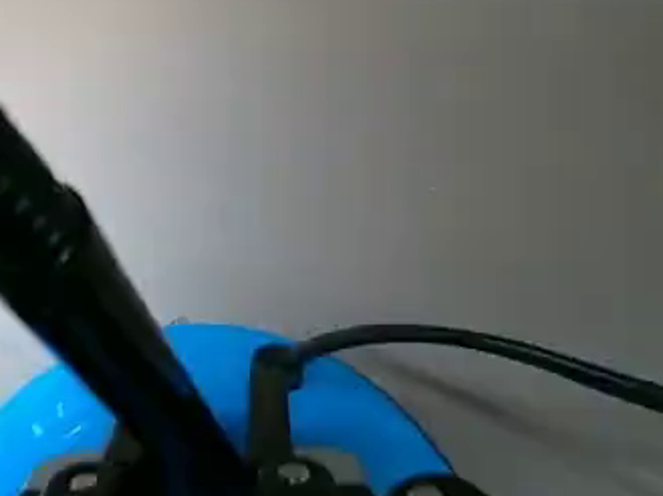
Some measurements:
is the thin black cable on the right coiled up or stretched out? Stretched out, with a bend
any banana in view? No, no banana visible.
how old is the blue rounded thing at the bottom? I can't tell its age from the photo.
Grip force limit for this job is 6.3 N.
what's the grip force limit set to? The grip force limit is 6.3 N.
How much must you move, and which ways, to put your fingers on the disc near <363, 422>, in centimeters? It's 3.1 centimeters right, 1.0 centimeters down and 1.4 centimeters forward.
